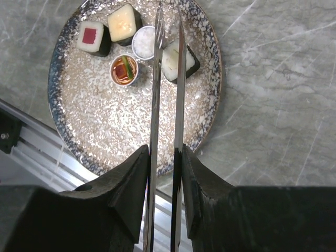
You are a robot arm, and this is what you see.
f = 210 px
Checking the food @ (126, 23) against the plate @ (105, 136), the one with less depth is the food.
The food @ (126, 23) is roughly 4.8 centimetres across.
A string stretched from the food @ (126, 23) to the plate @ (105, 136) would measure 16.0 centimetres.
